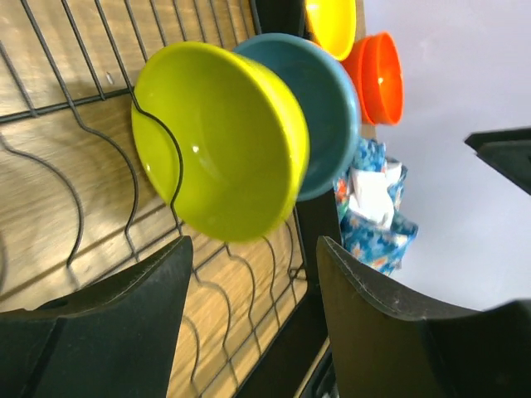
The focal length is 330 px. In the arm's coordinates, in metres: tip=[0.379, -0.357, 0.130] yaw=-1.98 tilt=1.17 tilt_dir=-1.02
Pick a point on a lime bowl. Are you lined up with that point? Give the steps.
Lime bowl: at (220, 141)
Spot straight below the gripper: (127, 230)
Offset right in the image ≈ 0.027 m
Offset up in the image ≈ 0.055 m
Image right, in the arm's axes = (cos(yaw), sin(yaw)) = (cos(-1.98), sin(-1.98)) = (-0.398, -0.917)
Image up, in the arm's axes = (-sin(yaw), cos(yaw)) = (0.917, -0.398)
Move = offset right * image right + offset up * image up = 0.027 * (-0.398, -0.917) + 0.055 * (0.917, -0.398) = (0.040, -0.047) m
New position = tip + move = (0.379, -0.357) + (0.040, -0.047) = (0.419, -0.404) m
Distance to move = sqrt(0.040^2 + (-0.047)^2) = 0.062 m
Lined up (within 0.02 m)? 0.062 >= 0.02, so no
